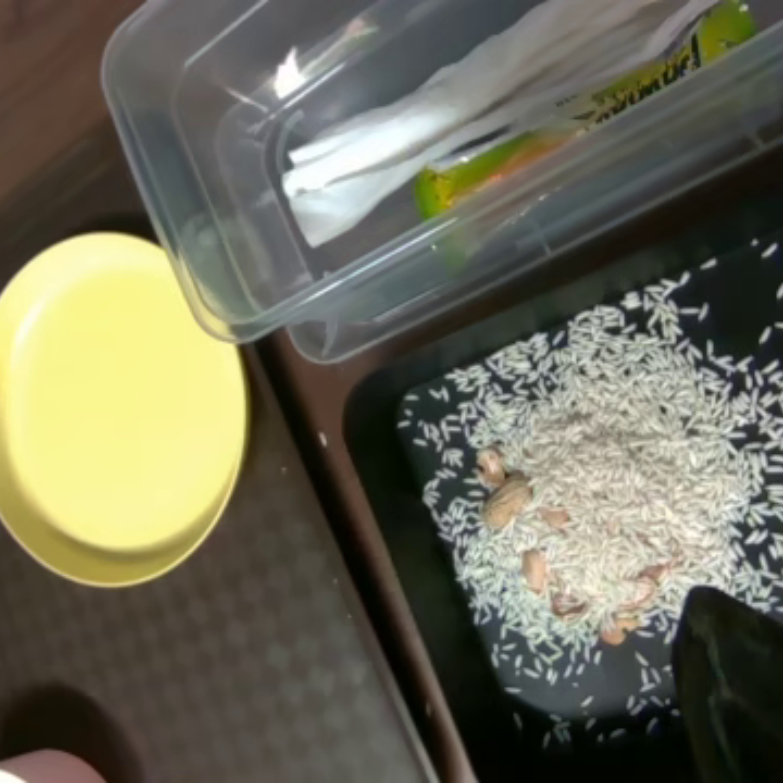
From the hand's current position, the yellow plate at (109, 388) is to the left.
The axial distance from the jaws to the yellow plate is 10.9 inches.
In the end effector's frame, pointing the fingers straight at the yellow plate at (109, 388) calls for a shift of 4.5 inches left and 3.5 inches down.
